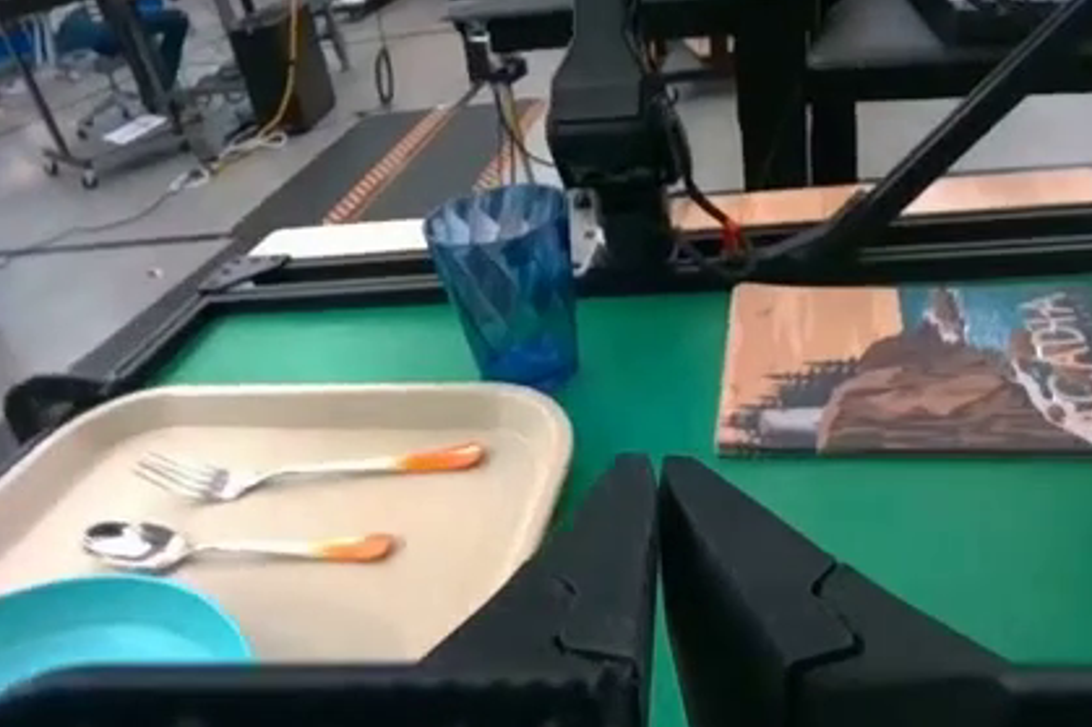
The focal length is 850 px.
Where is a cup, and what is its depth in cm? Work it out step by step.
Position in the image: (506, 285)
Edge pixels: (450, 296), (574, 283)
Span in pixels = √((574 − 450)² + (296 − 283)²) = 125 px
Actual span ≈ 7.6 cm
Depth = focal length × actual span / span in pixels = 850 × 7.6 / 125 = 51.7 cm
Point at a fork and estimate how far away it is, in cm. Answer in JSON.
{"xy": [303, 475], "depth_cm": 50.2}
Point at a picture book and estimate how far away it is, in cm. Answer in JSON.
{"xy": [939, 371], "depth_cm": 47.7}
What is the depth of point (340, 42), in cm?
521.5
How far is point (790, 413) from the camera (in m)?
0.468
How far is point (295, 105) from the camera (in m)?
4.565
